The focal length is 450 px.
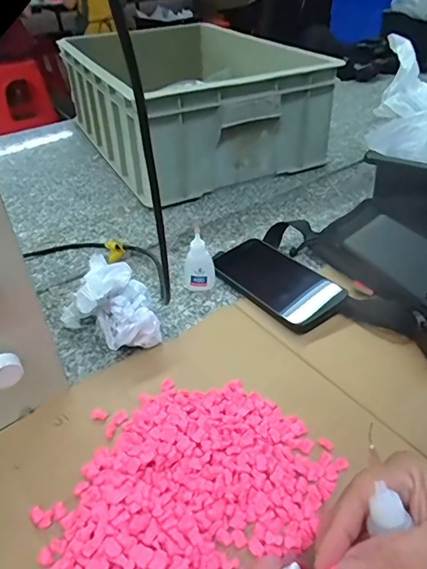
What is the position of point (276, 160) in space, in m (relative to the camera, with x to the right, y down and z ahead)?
(0.106, -0.208, 0.754)

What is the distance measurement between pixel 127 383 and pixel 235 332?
0.125 metres

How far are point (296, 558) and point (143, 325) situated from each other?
225 mm

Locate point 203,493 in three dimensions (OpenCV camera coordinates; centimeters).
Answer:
(-0.7, 14.9, 32.1)

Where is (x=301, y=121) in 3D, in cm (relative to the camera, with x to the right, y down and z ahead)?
(14.3, -26.4, 72.8)

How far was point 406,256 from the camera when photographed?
516 millimetres

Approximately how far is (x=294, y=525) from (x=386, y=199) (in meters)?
0.454

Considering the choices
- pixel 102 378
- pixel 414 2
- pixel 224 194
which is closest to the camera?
pixel 102 378

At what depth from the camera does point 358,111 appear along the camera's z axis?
1025 millimetres

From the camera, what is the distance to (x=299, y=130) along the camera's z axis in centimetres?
73.8

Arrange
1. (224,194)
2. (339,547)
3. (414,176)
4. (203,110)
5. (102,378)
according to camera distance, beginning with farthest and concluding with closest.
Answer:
(224,194) > (203,110) > (414,176) > (102,378) > (339,547)

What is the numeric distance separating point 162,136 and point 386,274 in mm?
358

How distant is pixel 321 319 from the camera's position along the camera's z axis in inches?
18.96

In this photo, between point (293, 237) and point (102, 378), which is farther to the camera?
point (293, 237)

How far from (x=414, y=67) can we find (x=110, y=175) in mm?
543

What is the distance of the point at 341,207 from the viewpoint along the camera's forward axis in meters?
0.686

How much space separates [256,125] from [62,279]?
1.213ft

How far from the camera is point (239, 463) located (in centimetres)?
33.5

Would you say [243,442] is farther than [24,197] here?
No

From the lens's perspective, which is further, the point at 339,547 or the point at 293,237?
the point at 293,237

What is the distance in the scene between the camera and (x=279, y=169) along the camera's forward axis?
0.768 meters

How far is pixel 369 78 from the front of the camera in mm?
1288

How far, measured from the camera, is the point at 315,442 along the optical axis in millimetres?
358
